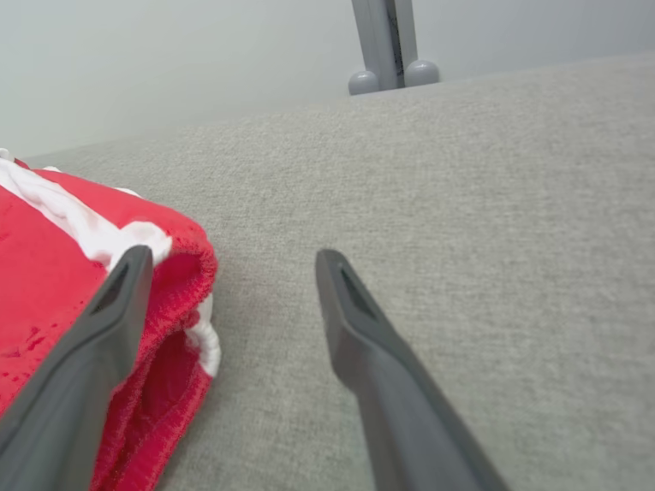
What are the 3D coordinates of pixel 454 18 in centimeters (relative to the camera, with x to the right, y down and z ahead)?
(13.9, -25.6, 50.2)

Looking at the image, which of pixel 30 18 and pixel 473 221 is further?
pixel 30 18

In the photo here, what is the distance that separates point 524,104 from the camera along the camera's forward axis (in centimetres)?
23.2

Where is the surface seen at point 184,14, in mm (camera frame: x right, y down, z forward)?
(-192, -315, 536)

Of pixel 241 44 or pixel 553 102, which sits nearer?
pixel 553 102

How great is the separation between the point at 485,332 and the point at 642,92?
156 millimetres

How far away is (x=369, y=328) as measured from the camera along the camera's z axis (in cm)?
8.4

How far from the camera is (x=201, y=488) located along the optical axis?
4.78 inches

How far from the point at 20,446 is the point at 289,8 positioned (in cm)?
56.5

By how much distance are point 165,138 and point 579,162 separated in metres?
0.270

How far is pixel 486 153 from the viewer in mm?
205

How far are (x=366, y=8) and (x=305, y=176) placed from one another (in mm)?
379

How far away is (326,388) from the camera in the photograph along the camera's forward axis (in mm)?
137

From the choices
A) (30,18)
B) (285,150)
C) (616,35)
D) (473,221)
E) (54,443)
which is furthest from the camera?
(30,18)

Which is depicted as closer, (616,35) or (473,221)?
(473,221)

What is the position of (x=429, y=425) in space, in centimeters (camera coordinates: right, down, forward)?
(1.5, 2.7, 6.7)

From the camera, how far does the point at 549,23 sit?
49.3 cm

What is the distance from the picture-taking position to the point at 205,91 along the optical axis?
61.8 cm

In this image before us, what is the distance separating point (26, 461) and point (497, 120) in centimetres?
23.3

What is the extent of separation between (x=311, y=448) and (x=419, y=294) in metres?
0.063

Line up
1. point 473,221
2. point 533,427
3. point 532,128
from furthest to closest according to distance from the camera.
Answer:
point 532,128 > point 473,221 > point 533,427

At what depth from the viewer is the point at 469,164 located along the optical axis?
0.201 metres

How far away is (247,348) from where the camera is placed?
0.499 ft
